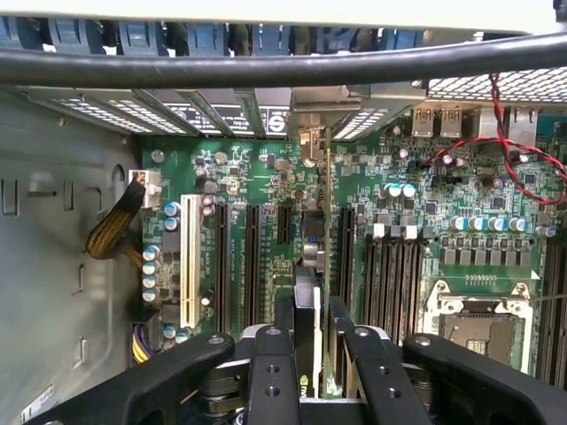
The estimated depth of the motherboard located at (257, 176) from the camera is 232 millimetres.
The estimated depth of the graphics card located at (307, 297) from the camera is 142 millimetres.
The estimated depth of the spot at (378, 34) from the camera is 111 millimetres.
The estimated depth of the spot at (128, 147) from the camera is 226 millimetres.
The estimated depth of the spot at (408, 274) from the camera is 234 millimetres.
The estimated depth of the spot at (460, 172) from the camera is 231 millimetres.
